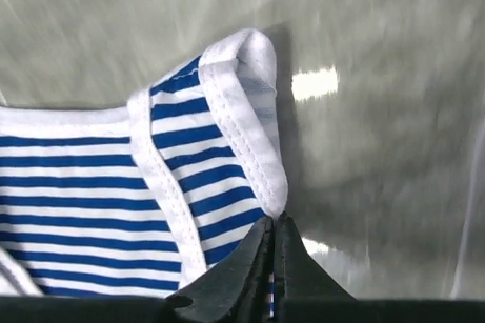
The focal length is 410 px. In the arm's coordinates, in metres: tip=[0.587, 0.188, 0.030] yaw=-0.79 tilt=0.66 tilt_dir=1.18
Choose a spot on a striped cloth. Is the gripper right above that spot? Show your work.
Striped cloth: at (124, 201)
Where the gripper would land: (283, 216)
Error right in the picture ≈ -0.066 m
Error up in the picture ≈ 0.001 m
Picture right, in the arm's axes = (cos(yaw), sin(yaw)) = (cos(-0.79), sin(-0.79)) = (0.704, -0.710)
Picture up, in the arm's axes = (-sin(yaw), cos(yaw)) = (0.710, 0.704)
Move = error right · picture right + error up · picture up = -0.066 · (0.704, -0.710) + 0.001 · (0.710, 0.704) = (-0.046, 0.048) m
Goal = tip + move = (0.587, 0.188) + (-0.046, 0.048) = (0.541, 0.236) m
Distance to move = √((-0.046)² + 0.048²) = 0.066 m
Lined up (within 0.02 m)? 0.066 ≥ 0.02, so no
